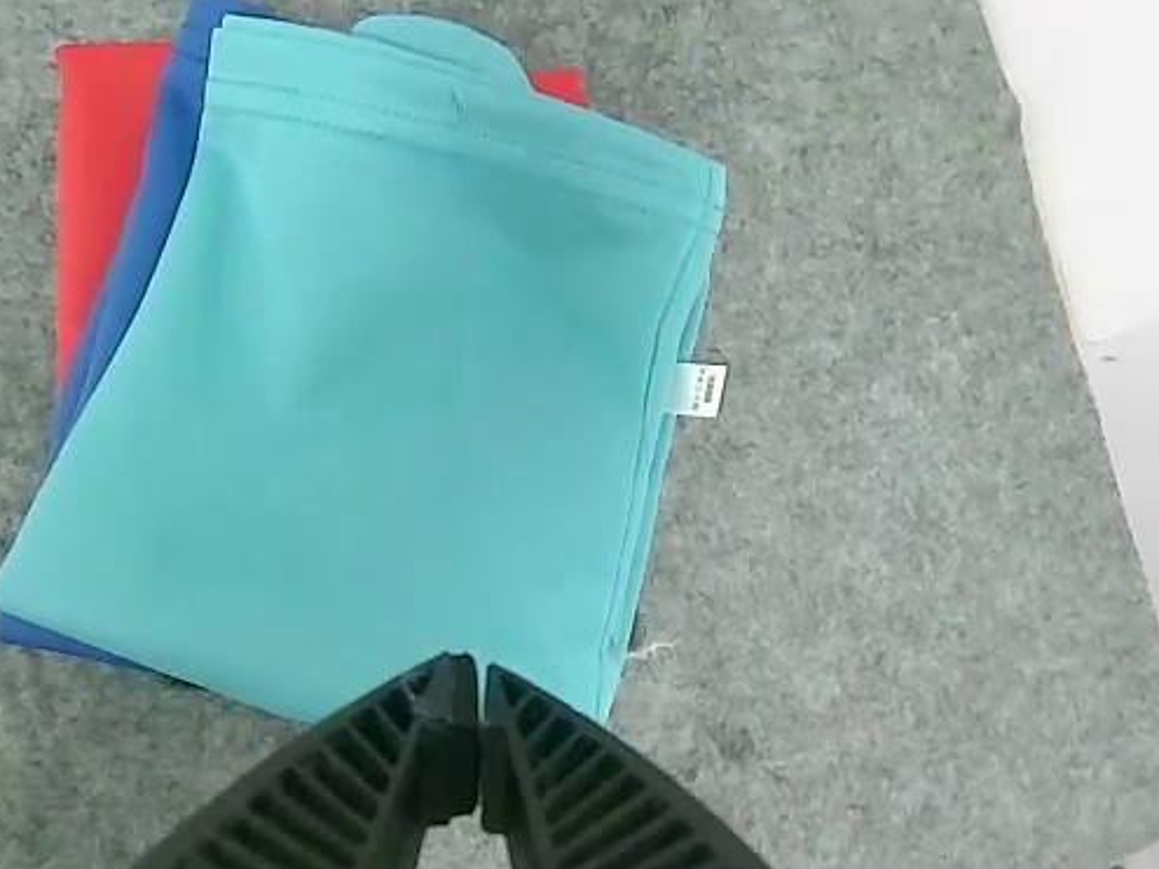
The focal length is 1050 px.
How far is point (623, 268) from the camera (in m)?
0.261
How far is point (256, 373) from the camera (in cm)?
25.3
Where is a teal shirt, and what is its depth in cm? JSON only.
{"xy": [364, 354], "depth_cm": 25.6}
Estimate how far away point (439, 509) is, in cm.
25.0
